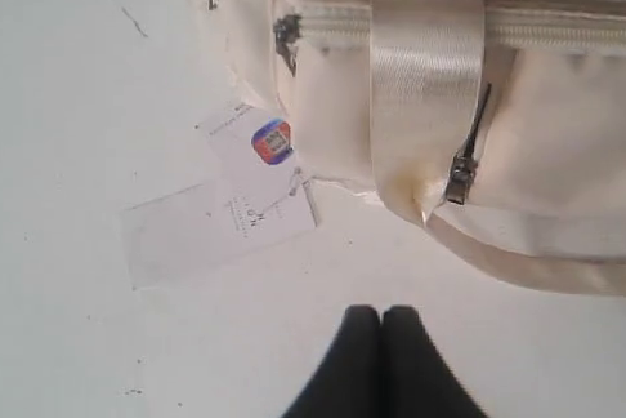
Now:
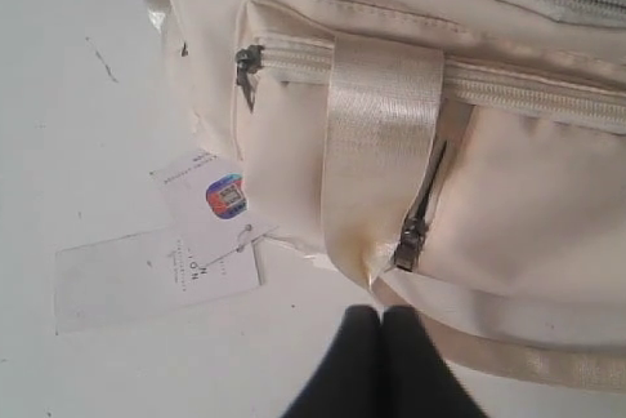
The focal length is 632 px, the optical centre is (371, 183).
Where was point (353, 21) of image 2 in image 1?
out of view
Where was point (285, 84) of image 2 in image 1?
[325, 51]
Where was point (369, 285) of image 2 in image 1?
[423, 222]
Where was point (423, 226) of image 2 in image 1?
[472, 163]
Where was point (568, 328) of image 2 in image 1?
[620, 239]
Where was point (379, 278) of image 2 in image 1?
[432, 213]
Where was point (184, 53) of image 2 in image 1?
[212, 6]
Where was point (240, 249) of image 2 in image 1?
[292, 193]
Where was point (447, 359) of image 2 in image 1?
[503, 280]
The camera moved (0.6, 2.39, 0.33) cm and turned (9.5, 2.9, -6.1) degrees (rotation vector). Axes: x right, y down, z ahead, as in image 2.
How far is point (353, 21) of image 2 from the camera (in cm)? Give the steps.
In image 1: out of view, so can't triangulate
Estimated depth ≈ 22.7 cm
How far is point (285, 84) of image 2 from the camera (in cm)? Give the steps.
In image 1: (325, 51)
Lens distortion: small
With the camera's turn undone = (325, 51) rotated by (-9.5, -2.9, 6.1) degrees = (303, 151)
Shift in y = 151 - 84 = 67 px
Pixels from centre = 151 - 183 = -32 px
Depth = (focal length × move down - pixels from centre × move ahead) / shift = (632 × 2.39 - (-32) × 0.33) / 67 = (1510.48 - (-10.56)) / 67 = 1521.04 / 67 = 22.7 cm
